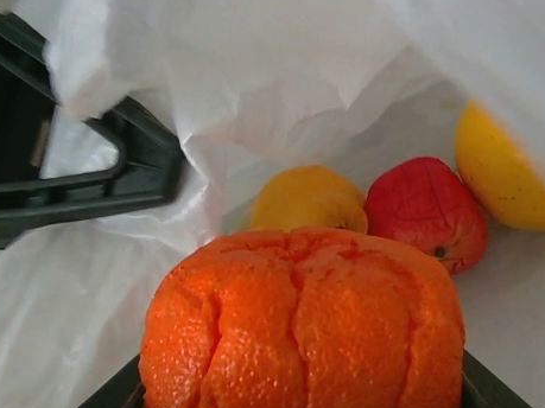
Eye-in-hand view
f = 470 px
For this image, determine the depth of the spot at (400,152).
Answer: It's 314 mm away.
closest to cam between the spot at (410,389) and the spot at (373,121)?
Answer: The spot at (410,389) is nearer.
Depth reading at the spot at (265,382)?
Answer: Around 66 mm.
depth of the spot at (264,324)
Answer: Around 69 mm.
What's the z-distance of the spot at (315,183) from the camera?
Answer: Depth: 248 mm.
